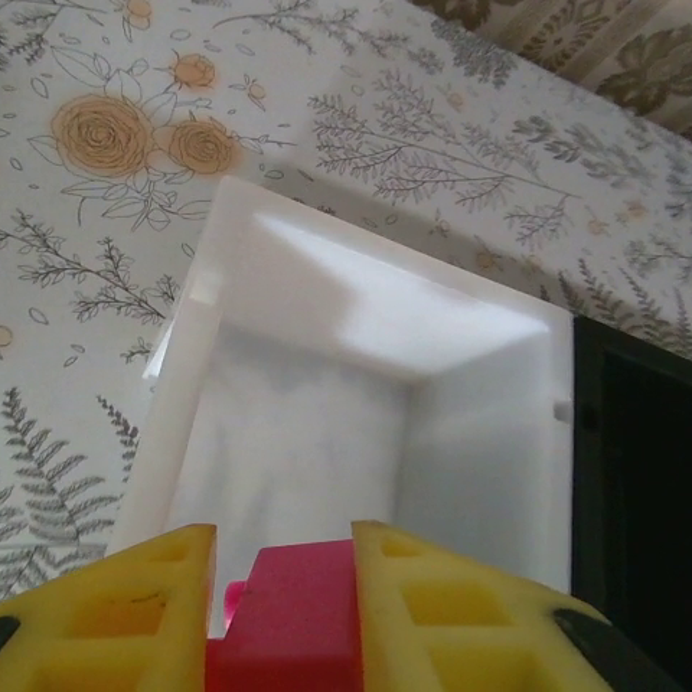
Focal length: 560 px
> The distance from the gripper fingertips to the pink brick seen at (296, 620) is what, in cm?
The gap is 1.2 cm.
